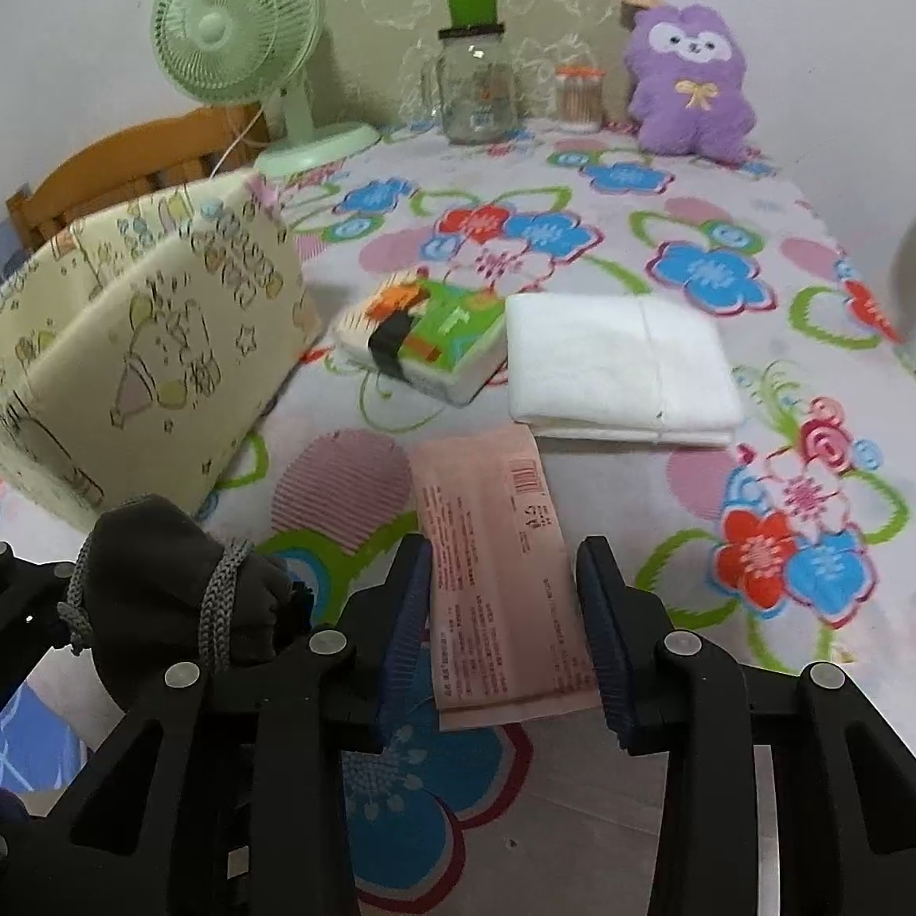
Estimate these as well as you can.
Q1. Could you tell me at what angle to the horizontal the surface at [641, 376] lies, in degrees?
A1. Approximately 22 deg

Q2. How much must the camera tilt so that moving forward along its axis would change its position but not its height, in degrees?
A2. Approximately 51 deg

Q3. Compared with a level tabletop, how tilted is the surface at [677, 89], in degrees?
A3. Approximately 56 deg

